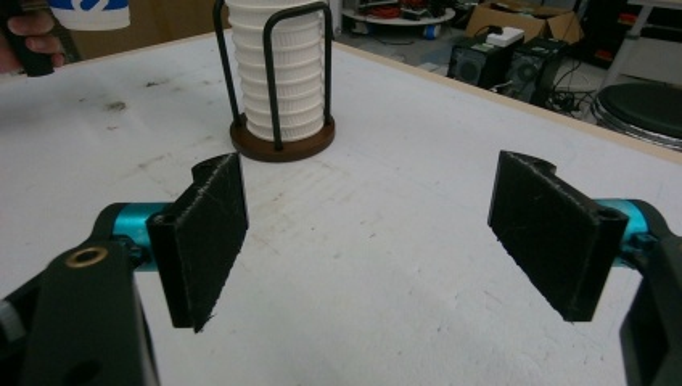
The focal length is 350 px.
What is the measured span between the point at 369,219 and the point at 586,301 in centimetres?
19.6

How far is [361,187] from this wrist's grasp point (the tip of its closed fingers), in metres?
0.19

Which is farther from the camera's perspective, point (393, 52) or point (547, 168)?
point (393, 52)

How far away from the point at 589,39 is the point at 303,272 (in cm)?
284.5

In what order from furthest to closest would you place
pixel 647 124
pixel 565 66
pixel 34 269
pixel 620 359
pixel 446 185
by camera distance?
1. pixel 565 66
2. pixel 647 124
3. pixel 446 185
4. pixel 34 269
5. pixel 620 359

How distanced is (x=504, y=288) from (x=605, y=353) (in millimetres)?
59

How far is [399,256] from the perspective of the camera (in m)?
0.24

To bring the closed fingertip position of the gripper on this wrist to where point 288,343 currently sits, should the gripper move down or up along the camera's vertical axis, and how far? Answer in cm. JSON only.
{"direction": "down", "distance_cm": 7.7}

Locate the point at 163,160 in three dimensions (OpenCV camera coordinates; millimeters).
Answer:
(-167, -30, 327)

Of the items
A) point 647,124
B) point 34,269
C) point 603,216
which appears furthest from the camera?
point 647,124

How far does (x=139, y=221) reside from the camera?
8.1 centimetres

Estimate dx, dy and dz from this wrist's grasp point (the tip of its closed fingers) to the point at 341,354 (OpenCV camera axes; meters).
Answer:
(-0.008, 0.081, 0.076)

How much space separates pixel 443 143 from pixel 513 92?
4.916 ft

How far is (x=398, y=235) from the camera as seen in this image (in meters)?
0.26

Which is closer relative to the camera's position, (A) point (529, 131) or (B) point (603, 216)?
(B) point (603, 216)

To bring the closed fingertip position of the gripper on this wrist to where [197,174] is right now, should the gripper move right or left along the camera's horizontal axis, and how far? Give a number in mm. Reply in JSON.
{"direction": "left", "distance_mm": 46}

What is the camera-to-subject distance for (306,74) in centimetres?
30.1

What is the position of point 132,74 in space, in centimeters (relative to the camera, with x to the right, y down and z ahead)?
(-29.1, -16.4, 48.4)

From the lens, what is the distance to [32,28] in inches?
13.11

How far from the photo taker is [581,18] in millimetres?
2291

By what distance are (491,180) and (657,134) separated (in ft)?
2.77

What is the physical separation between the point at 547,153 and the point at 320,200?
0.23 metres

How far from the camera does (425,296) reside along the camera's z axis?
217mm

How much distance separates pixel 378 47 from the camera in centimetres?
257.8

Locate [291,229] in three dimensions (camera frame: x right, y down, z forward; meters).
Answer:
(-0.036, 0.027, 0.260)

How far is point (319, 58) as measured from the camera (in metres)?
0.31
